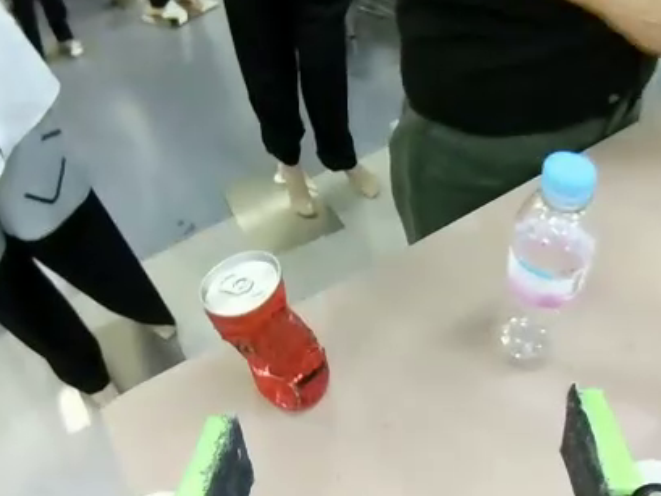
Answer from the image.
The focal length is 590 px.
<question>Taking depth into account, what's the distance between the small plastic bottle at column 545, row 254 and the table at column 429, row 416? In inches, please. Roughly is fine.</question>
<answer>6</answer>
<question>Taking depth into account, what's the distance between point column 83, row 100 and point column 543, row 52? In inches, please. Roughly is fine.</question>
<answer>97</answer>
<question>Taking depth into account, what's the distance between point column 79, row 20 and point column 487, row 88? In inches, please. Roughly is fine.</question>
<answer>135</answer>
